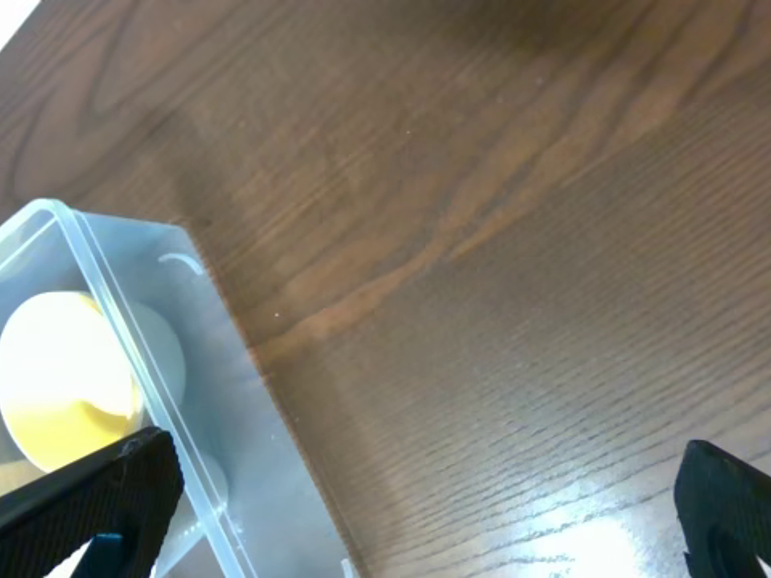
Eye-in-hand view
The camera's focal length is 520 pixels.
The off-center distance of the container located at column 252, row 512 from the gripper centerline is 119mm left.
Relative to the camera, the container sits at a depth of 362mm.
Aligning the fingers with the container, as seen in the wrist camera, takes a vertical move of 223mm down.
